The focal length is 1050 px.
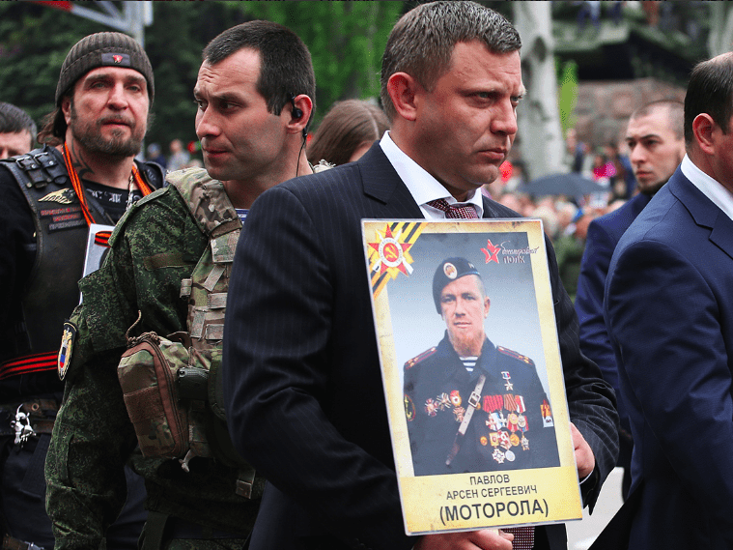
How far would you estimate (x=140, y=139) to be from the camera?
395 centimetres

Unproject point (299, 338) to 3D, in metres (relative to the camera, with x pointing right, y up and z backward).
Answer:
(-0.13, -0.12, -2.03)

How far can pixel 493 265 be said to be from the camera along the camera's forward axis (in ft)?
6.63

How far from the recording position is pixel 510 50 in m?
2.23

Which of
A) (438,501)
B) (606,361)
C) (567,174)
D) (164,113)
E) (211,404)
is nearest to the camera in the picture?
(438,501)

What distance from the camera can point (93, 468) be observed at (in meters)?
2.98

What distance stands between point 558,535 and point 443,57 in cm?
105

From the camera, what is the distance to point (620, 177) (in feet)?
85.1

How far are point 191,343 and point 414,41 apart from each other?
106cm

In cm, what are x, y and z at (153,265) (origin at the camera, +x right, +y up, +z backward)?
(-58, 3, -288)

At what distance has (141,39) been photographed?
56.1ft

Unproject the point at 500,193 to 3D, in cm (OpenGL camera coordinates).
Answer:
(295, 178, -2318)

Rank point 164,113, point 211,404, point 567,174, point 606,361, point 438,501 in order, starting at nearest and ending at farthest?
point 438,501
point 211,404
point 606,361
point 567,174
point 164,113

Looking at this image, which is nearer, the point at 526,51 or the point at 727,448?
the point at 727,448

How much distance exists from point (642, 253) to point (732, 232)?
29cm

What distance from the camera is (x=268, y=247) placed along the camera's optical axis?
2.09 m

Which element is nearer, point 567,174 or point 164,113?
point 567,174

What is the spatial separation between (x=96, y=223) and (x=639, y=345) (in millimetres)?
1922

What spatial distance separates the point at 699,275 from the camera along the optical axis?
286 cm

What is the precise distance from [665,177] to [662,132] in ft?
0.74

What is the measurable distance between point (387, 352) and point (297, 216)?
0.38 m

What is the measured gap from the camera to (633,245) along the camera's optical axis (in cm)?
298

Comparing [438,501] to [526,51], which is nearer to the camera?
[438,501]
